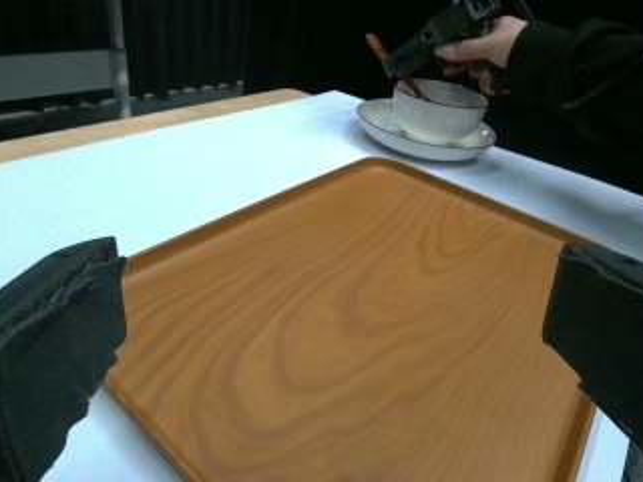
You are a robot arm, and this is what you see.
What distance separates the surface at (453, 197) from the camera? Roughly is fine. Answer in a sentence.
The distance from the camera to the surface at (453, 197) is 46 cm.
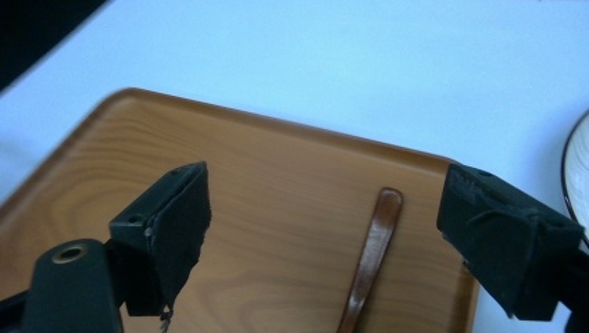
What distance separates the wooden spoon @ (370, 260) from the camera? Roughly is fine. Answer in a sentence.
The distance from the camera to the wooden spoon @ (370, 260) is 19 cm.
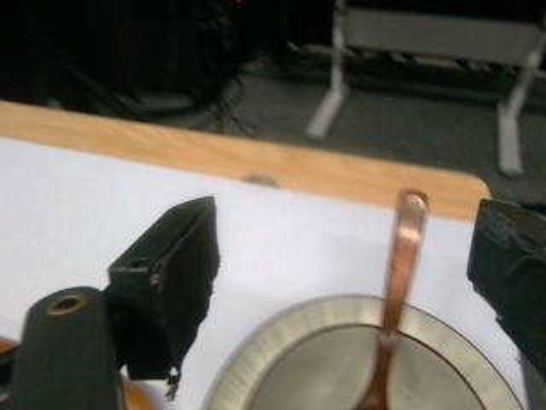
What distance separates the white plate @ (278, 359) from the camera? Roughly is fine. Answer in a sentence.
The distance from the camera to the white plate @ (278, 359) is 24 cm.
